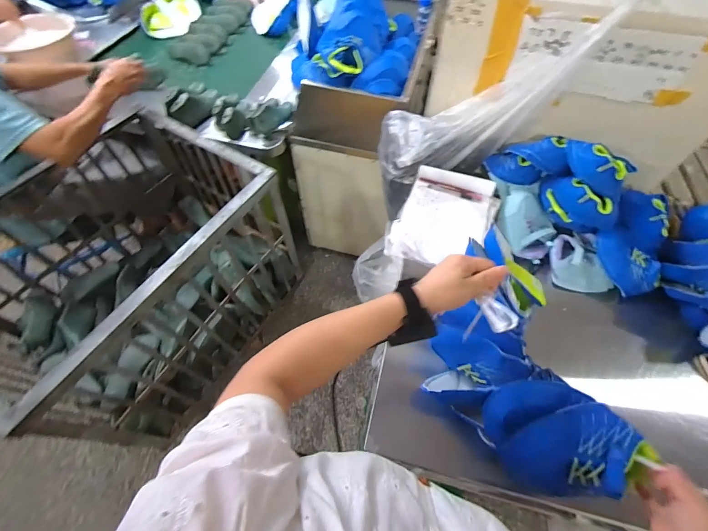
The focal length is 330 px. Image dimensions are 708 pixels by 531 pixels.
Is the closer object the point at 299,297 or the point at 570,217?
the point at 570,217

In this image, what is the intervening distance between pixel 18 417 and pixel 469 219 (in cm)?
102.0

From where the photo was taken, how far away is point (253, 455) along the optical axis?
239mm

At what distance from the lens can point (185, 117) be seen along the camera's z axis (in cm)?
112.6

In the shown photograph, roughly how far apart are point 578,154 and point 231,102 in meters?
1.133

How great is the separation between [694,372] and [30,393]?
1.365 meters

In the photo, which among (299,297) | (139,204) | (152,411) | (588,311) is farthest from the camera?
(299,297)

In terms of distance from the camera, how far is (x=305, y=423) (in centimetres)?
133.4

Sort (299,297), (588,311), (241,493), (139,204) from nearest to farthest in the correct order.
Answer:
(241,493) < (588,311) < (139,204) < (299,297)

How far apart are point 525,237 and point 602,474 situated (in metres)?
0.510

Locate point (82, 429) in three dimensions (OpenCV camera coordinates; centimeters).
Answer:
(-68.8, 41.6, 84.4)

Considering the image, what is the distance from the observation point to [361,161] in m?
1.215

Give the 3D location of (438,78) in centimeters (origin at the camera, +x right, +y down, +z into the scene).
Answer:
(20.9, -46.2, 82.4)

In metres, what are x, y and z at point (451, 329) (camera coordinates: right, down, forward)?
(0.185, 0.122, 0.633)

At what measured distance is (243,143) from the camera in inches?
47.37

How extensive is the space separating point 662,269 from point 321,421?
1.206 metres

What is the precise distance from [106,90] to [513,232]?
1183 mm

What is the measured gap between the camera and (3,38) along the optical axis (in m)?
1.191

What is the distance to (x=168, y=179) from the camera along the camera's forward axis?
1314mm

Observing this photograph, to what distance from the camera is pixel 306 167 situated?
4.159 ft

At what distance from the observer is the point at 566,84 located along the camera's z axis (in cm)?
74.8

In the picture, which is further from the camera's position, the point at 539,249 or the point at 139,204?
the point at 139,204

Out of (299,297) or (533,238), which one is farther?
(299,297)
